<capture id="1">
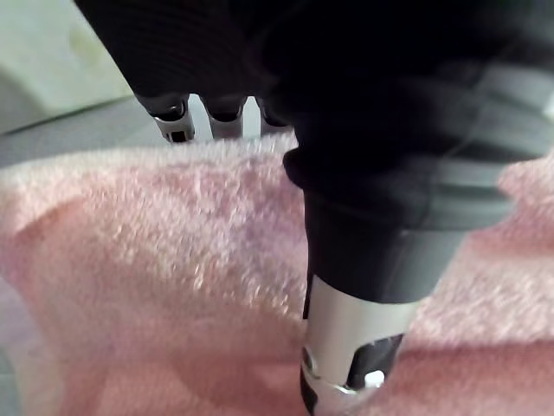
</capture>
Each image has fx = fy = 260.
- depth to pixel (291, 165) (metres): 0.068
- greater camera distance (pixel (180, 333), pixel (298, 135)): pixel (180, 333)
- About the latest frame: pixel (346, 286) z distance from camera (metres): 0.067
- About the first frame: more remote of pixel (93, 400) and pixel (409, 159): pixel (93, 400)
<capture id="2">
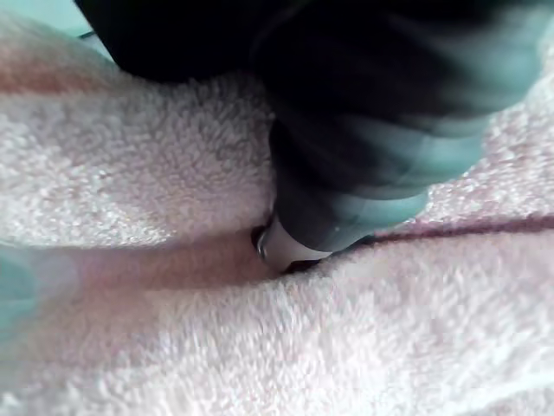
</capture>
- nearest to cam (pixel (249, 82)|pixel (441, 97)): pixel (441, 97)
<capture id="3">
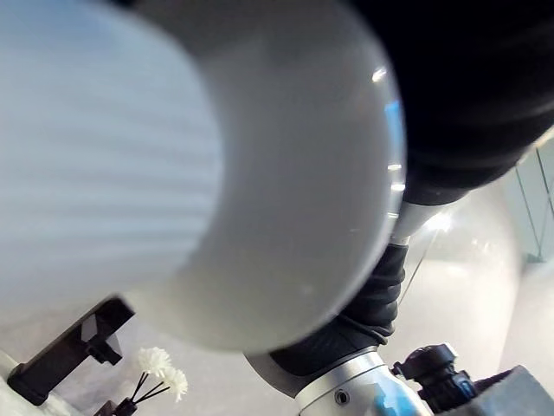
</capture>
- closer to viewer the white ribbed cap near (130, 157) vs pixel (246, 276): white ribbed cap near (130, 157)
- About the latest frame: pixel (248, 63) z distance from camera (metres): 0.086
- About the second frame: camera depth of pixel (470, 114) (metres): 0.061
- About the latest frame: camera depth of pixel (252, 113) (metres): 0.093
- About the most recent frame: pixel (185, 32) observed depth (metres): 0.078
